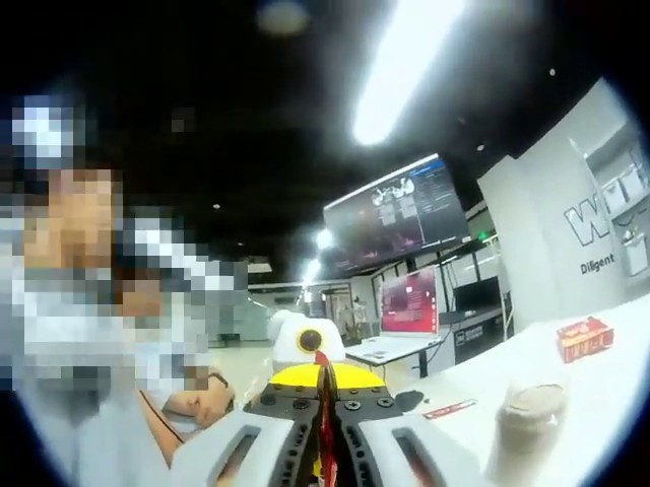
Of the point at column 446, row 296 and the point at column 322, row 338, the camera is farther from the point at column 446, row 296.
The point at column 325, row 186 is at a depth of 2.75m.
Measured from the camera, the point at column 491, row 270 is 2.92m away.
Relative to the camera, the point at column 278, row 320 sits at a depth of 0.23m.
The distance of the point at column 365, row 306 from the point at column 322, row 338 is about 5.09m.
